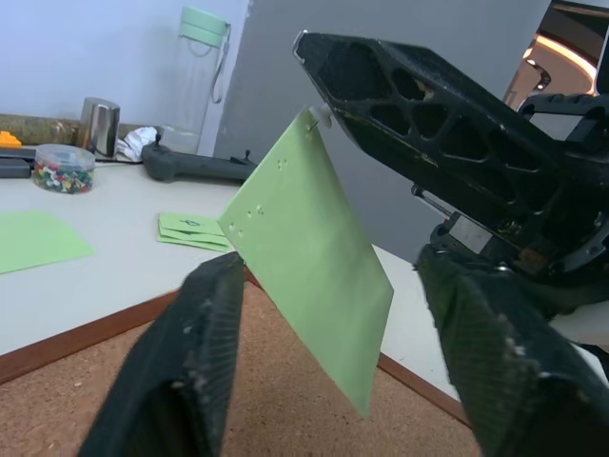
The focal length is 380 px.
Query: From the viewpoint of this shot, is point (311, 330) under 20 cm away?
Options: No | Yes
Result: Yes
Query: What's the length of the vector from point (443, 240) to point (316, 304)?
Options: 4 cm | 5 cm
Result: 5 cm
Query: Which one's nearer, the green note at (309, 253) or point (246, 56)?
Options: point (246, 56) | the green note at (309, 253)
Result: the green note at (309, 253)
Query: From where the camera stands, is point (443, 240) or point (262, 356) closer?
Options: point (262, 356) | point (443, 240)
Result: point (443, 240)
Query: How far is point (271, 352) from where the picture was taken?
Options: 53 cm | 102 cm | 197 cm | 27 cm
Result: 27 cm
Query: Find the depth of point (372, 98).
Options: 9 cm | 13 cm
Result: 9 cm
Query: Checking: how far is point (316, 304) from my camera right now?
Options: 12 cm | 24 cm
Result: 12 cm
